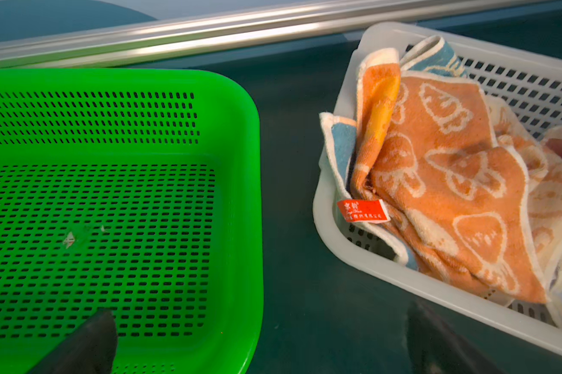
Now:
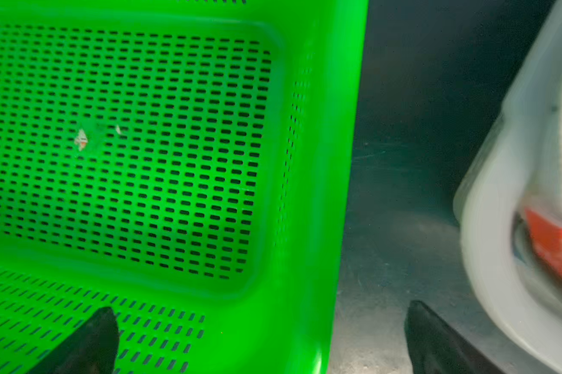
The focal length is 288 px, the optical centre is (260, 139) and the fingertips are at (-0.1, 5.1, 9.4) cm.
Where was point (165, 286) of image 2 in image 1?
[137, 350]
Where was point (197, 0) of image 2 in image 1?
[167, 143]
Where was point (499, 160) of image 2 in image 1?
[321, 183]
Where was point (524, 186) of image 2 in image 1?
[334, 194]
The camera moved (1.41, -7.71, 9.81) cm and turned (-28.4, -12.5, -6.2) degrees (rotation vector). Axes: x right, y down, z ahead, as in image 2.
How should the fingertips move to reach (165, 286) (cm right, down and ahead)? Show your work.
Same point in image 1: (137, 350)
Lens distortion: small
Corrected for the turn = (137, 350) rotated by (28.4, 12.5, 6.2) degrees = (211, 165)
Shift in y = 165 - 286 = -121 px
Pixels from centre = 165 - 139 = 26 px
Depth = (focal length × move down - pixels from centre × move ahead) / shift = (288 × (-7.71) - 26 × 9.81) / (-121) = (-2220.48 - 255.06) / (-121) = -2475.54 / (-121) = 20.5 cm
Right of the camera ≈ -6.8 cm
Down from the camera ≈ 9.8 cm
Offset = (right, down, depth) - fingertips = (-6.8, 9.8, 20.5) - (-0.1, 5.1, 9.4) = (-6.7, 4.7, 11.1) cm
Between the fingers? no
